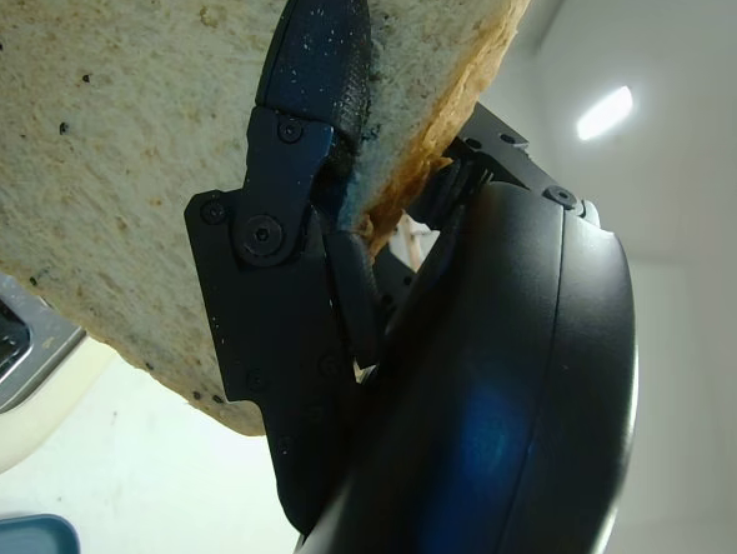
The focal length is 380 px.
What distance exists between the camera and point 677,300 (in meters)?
3.118

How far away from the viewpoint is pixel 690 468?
2.935 metres

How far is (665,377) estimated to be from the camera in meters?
3.056

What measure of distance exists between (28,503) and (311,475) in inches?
12.34

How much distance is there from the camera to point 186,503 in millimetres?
399

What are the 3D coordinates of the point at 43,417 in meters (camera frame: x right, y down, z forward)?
(-0.118, 0.051, 0.134)

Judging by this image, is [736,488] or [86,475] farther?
[736,488]

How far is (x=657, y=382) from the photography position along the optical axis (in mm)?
3063

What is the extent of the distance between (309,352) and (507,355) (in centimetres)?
3.7

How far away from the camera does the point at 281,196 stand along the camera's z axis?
2.92 inches

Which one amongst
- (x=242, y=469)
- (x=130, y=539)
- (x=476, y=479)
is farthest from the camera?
(x=242, y=469)

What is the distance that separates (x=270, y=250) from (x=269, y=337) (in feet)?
0.057

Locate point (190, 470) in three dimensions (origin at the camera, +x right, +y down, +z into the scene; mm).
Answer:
(-196, 213, 414)

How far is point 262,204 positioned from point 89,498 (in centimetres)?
36.2

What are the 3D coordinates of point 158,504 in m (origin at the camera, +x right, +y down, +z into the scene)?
(-0.205, 0.221, 0.365)

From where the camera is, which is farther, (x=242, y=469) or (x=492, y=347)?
(x=242, y=469)

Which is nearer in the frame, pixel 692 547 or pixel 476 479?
pixel 476 479

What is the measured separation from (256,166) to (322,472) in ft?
0.204

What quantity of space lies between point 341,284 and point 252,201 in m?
0.024

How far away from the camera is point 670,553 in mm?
2799

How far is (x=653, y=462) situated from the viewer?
117.56 inches

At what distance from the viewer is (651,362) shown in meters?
3.093

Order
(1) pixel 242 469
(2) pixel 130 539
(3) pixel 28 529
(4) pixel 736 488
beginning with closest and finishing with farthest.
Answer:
(3) pixel 28 529 → (2) pixel 130 539 → (1) pixel 242 469 → (4) pixel 736 488
